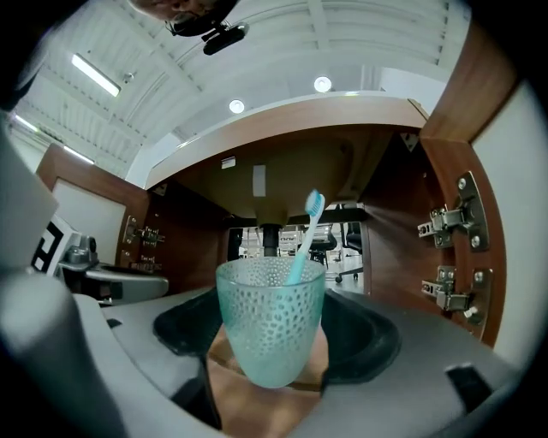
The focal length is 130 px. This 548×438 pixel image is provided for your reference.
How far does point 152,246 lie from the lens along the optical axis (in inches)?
10.41

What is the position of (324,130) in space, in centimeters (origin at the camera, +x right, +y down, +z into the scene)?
(5.7, -10.3, 11.7)

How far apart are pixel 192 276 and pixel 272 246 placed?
12.33 inches

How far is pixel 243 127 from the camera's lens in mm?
151

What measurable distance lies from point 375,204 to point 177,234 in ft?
1.886

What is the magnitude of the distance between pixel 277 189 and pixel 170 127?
2740 mm

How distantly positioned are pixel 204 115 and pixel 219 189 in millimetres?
6276

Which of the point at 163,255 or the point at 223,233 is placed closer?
the point at 163,255

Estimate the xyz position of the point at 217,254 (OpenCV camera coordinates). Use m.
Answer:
(-0.234, 0.127, 0.514)

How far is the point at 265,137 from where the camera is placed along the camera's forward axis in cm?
13.1

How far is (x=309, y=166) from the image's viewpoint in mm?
208

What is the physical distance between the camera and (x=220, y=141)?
159 millimetres

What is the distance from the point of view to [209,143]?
0.169 metres

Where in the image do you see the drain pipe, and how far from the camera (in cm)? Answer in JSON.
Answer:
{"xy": [270, 239], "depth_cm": 29.5}

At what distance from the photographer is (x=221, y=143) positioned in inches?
6.19

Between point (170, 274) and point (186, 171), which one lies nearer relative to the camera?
point (186, 171)

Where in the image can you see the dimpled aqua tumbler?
(270,321)

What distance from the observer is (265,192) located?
24.9cm

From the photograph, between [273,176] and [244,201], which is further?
[244,201]
